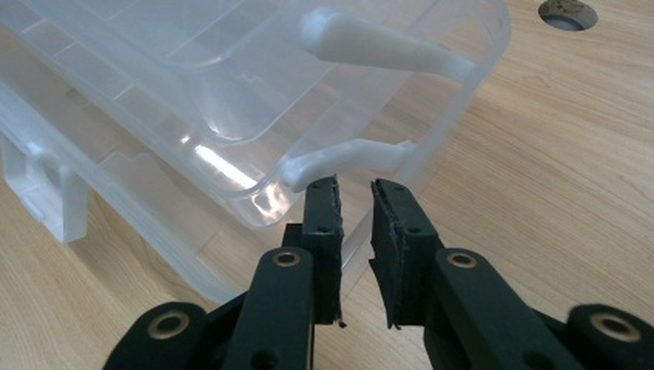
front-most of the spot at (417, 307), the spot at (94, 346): The spot at (417, 307)
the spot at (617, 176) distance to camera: 22.4 cm
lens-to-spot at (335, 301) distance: 8.0 cm
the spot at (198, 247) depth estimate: 21.6 cm
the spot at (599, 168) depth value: 22.8 cm
